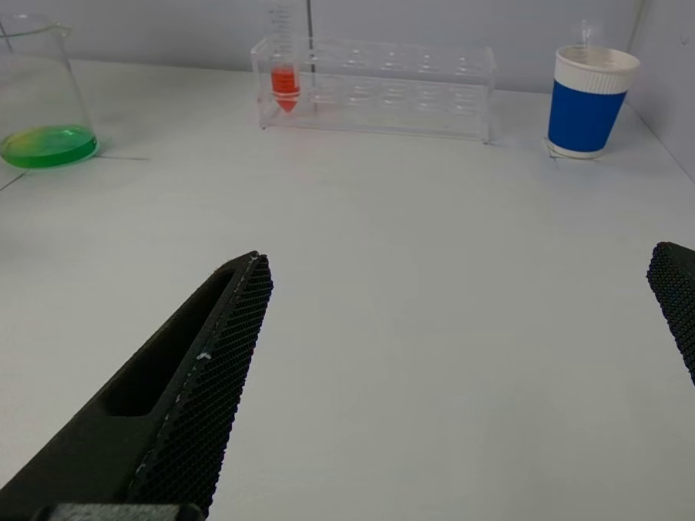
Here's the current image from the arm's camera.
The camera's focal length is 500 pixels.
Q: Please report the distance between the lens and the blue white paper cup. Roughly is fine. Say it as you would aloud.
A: four hundred fifty-five millimetres
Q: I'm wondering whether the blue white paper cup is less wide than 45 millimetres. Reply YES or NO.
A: NO
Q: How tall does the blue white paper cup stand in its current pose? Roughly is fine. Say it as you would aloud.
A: eighty-nine millimetres
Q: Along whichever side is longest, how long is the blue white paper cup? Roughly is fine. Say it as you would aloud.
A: one hundred seven millimetres
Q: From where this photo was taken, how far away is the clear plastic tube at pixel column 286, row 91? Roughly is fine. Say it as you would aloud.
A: five hundred four millimetres
